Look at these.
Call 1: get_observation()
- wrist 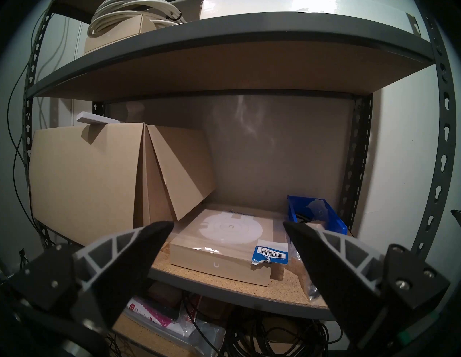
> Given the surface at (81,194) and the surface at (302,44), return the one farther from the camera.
The surface at (81,194).
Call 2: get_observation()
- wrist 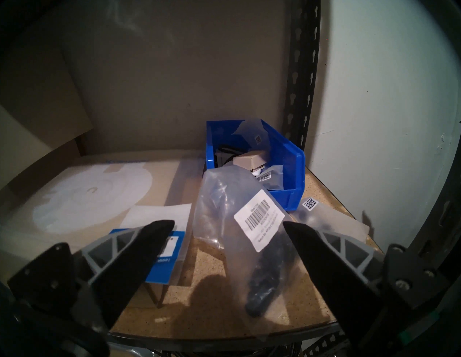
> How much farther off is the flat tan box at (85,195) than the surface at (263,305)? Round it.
About 5 cm.
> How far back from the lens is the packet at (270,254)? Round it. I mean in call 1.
About 27 cm.
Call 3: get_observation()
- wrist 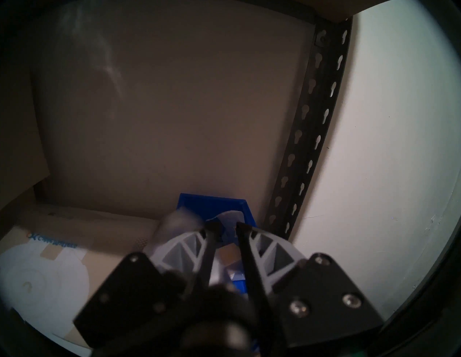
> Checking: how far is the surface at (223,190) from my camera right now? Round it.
About 31 cm.
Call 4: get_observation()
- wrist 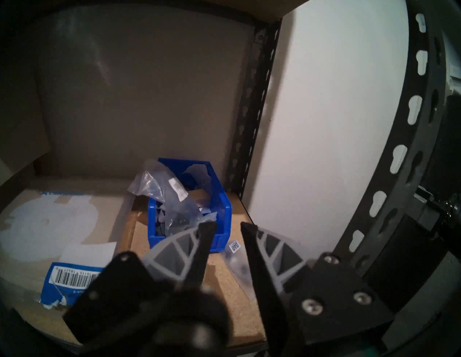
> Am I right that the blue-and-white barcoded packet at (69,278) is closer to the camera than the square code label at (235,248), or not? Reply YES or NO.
YES.
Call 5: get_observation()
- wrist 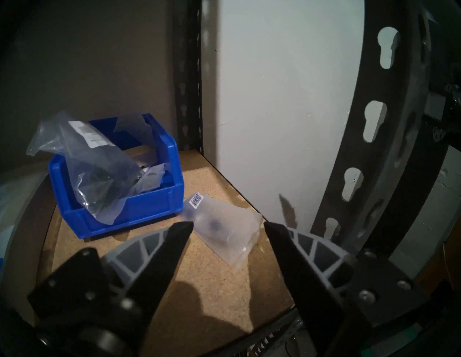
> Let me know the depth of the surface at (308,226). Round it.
About 83 cm.
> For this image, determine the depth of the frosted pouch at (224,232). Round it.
About 15 cm.
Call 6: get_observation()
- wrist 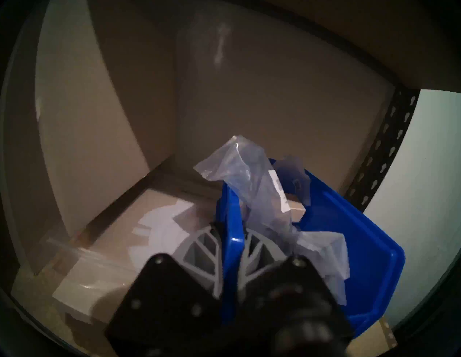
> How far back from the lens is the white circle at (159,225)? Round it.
About 18 cm.
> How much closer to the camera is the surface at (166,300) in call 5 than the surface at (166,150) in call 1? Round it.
22 cm.
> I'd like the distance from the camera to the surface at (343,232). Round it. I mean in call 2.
About 17 cm.
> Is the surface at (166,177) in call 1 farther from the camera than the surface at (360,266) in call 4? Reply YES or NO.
YES.
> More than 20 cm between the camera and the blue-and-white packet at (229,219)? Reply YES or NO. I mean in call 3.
YES.
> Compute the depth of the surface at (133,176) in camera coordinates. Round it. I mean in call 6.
About 17 cm.
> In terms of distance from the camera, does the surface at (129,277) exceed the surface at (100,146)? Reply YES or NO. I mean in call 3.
NO.
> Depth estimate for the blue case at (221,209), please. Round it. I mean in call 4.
About 25 cm.
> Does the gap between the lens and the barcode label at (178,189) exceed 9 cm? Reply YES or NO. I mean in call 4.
YES.
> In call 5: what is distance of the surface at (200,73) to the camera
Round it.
About 27 cm.
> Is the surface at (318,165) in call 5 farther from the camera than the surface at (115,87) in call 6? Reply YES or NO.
YES.
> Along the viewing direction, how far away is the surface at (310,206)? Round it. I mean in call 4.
About 56 cm.
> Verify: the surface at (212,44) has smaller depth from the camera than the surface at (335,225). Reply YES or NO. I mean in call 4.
YES.
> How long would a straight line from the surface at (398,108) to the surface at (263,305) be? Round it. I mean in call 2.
About 54 cm.
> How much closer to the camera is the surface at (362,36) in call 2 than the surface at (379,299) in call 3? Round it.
27 cm.
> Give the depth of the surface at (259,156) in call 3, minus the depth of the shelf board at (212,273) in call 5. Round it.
16 cm.
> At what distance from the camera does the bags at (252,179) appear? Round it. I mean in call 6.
About 14 cm.
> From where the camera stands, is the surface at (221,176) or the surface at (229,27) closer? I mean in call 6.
The surface at (221,176).
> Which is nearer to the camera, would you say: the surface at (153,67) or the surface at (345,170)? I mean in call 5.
The surface at (345,170).
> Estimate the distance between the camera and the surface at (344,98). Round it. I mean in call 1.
About 43 cm.
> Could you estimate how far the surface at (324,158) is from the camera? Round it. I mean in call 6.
About 36 cm.
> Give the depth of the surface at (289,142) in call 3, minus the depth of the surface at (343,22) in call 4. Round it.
-6 cm.
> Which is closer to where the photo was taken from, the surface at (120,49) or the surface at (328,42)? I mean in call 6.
The surface at (120,49).
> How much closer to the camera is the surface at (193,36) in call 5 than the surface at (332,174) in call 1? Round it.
24 cm.
